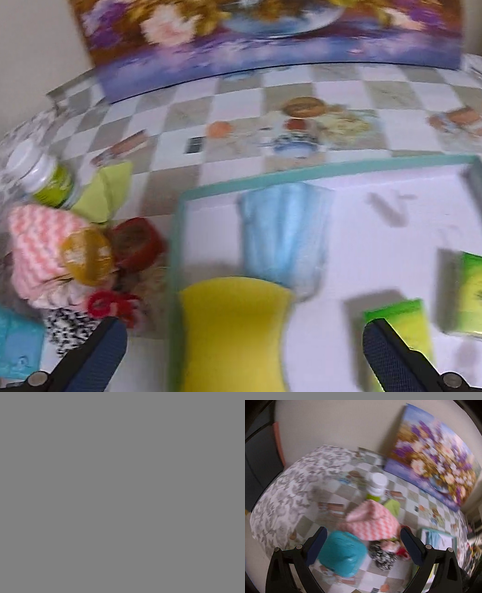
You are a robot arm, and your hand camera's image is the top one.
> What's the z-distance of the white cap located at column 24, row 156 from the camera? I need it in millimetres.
Approx. 252 millimetres.
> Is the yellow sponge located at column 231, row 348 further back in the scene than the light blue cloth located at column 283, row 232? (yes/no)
No.
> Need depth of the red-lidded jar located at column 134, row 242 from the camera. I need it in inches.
Approx. 10.7 inches.
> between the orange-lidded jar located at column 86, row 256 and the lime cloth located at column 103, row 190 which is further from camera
The lime cloth.
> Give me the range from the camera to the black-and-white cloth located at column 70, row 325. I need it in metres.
Approx. 0.199 metres.
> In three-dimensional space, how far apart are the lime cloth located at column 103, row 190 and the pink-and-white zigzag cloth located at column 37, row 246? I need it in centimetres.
Approx. 10.8 centimetres.
